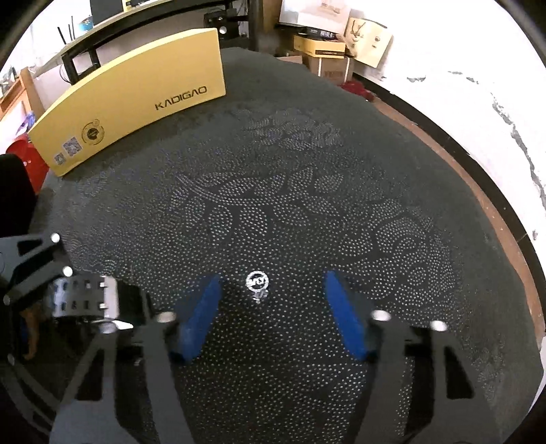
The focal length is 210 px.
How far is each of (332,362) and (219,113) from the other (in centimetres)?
27.3

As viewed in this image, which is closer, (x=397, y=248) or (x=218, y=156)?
(x=397, y=248)

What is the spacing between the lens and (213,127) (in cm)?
21.3

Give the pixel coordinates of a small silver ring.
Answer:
(258, 282)

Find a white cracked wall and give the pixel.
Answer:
(478, 85)

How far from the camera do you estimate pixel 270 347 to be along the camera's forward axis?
0.338 feet

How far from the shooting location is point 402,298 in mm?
114

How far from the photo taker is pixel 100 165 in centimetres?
19.7

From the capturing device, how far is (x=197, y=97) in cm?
22.9

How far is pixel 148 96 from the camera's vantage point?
0.191 m

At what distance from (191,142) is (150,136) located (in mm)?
77

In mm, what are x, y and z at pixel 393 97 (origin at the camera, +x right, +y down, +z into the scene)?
(834, -888, 1077)

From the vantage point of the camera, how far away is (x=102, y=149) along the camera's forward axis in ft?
0.710

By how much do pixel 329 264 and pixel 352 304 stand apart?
5.1 cm

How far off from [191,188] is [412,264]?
183 millimetres

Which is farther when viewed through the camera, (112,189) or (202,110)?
(202,110)

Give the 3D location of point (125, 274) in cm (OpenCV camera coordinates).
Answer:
(-11.0, 3.7, 12.5)

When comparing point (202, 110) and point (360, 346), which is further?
point (202, 110)

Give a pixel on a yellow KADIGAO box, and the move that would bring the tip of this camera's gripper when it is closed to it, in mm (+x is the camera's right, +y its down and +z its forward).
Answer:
[130, 99], offset (-179, -192, 49)

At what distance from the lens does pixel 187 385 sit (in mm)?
88
